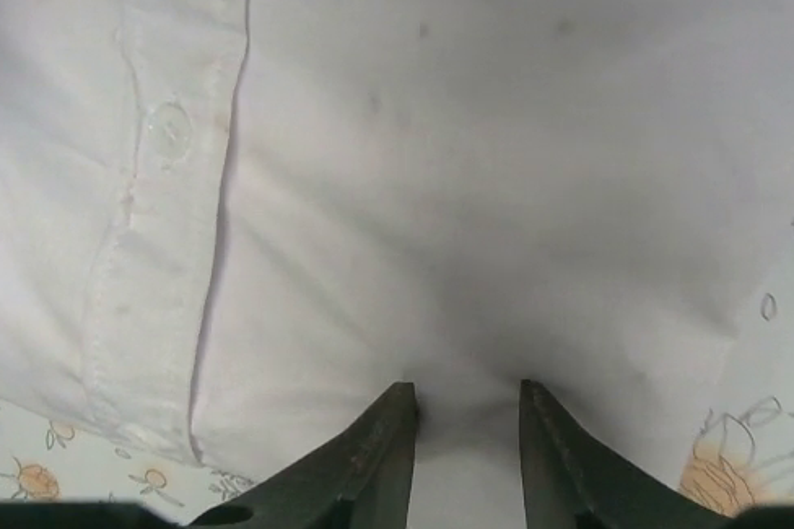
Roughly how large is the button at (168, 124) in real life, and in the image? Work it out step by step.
Physical span ≈ 1.3 cm
Endpoints: (163, 104), (178, 159)
Span in pixels = √((178 - 163)² + (159 - 104)²) = 57 px
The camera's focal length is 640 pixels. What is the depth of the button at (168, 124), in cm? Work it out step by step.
Distance from the camera = focal length · physical span / span in pixels = 640 · 1.3 / 57 = 14.6 cm
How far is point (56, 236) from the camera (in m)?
0.166
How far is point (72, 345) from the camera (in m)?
0.175
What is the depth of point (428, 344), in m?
0.170
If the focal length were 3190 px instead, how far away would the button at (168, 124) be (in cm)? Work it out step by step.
Distance from the camera = focal length · physical span / span in pixels = 3190 · 1.3 / 57 = 72.8 cm
